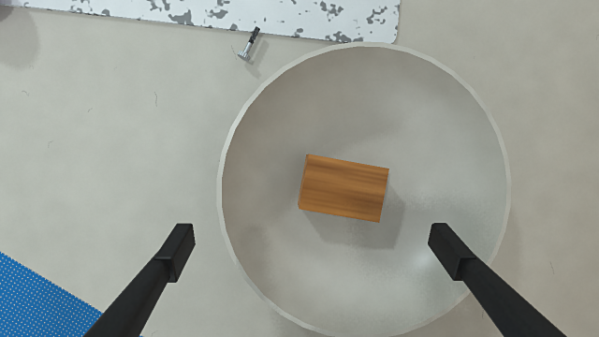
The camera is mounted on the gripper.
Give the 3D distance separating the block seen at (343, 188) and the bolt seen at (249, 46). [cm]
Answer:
About 12.6 cm
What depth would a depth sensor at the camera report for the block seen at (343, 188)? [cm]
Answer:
About 20.1 cm
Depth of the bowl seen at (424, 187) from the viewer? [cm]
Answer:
About 22.6 cm
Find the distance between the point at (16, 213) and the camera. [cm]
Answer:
About 21.9 cm
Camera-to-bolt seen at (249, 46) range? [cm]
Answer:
About 21.5 cm
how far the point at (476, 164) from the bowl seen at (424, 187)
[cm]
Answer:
About 4.0 cm
